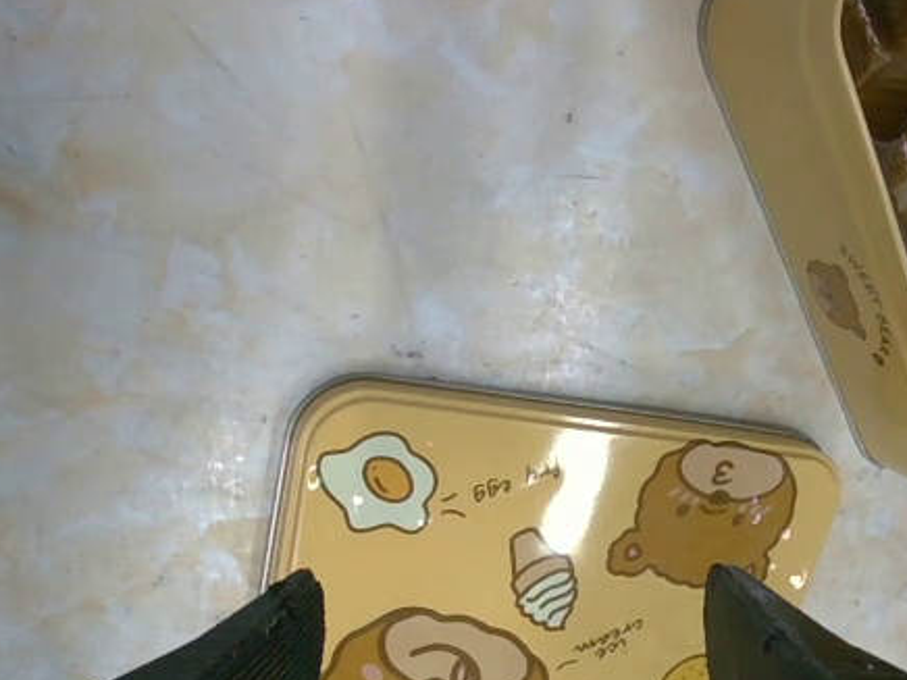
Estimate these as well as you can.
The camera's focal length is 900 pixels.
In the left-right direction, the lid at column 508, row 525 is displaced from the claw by 2 mm to the left.
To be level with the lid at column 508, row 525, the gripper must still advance 81 mm.
